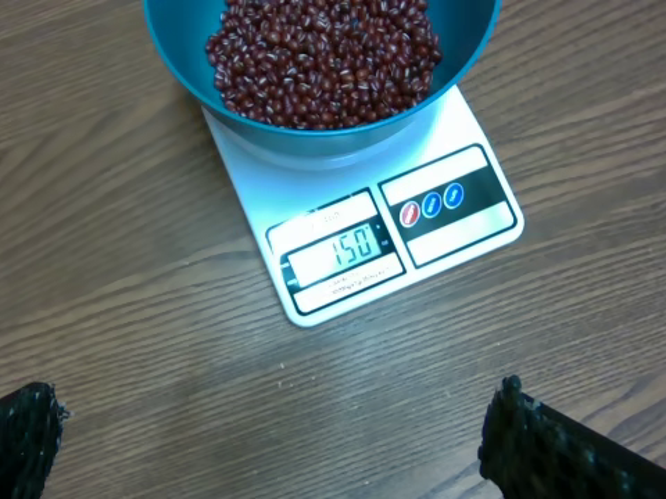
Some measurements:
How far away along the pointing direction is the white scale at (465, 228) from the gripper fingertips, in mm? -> Roughly 174 mm
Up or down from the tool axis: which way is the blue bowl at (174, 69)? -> Up
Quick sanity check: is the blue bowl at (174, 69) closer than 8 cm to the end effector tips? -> No
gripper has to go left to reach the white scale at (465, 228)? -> No
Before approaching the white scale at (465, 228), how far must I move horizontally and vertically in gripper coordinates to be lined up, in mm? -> Right: 110 mm, down: 33 mm
